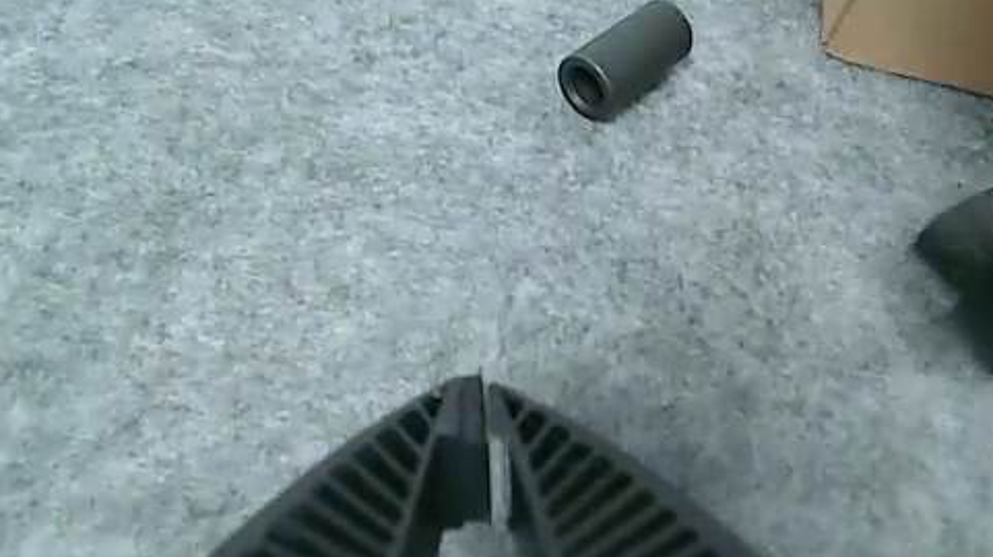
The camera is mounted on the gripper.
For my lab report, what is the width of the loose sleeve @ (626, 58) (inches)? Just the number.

0.6

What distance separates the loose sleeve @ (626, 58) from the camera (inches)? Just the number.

7.5

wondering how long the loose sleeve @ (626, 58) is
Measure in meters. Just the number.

0.032

